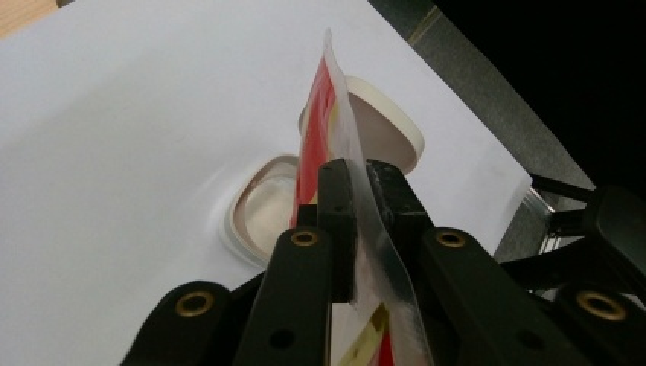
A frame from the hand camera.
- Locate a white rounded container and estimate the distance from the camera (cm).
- (262, 209), 32.2 cm
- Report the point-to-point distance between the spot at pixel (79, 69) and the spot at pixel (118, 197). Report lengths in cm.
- 12.0 cm.
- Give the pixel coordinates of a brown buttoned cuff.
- Not found.
